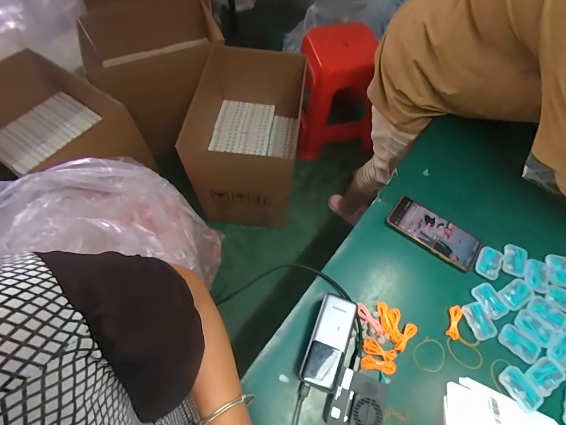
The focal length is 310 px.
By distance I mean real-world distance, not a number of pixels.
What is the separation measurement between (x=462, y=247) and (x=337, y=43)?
0.96m

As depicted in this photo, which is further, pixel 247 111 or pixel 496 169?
pixel 247 111

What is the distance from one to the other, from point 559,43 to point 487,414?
1.719 ft

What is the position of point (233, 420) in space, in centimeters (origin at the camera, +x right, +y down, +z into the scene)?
(-5.2, 21.6, 31.9)

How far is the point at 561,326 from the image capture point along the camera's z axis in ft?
1.64

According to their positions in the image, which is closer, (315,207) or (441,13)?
(441,13)

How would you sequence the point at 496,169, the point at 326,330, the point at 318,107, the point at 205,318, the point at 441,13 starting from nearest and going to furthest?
the point at 205,318, the point at 326,330, the point at 441,13, the point at 496,169, the point at 318,107

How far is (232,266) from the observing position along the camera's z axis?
4.663 ft

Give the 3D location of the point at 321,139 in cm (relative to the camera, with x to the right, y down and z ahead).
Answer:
(19.4, -36.6, 152.8)

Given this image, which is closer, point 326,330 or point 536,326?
point 326,330

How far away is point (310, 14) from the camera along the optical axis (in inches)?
52.86

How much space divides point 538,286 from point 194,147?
39.56 inches

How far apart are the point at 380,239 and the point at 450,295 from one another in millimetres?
149

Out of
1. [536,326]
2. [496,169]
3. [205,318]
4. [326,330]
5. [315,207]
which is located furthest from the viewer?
[315,207]

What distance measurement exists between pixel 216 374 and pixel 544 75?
602mm

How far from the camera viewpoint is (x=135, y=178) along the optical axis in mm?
954

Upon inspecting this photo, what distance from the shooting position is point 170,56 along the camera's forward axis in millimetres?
1337

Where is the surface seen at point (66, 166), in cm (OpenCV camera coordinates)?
(-67.1, -14.2, 95.0)

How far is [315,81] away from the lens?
4.218ft

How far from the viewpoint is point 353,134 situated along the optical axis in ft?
5.00

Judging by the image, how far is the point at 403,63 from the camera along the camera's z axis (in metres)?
0.67

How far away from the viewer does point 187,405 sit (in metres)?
0.39

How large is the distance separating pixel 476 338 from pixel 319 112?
1.14 metres
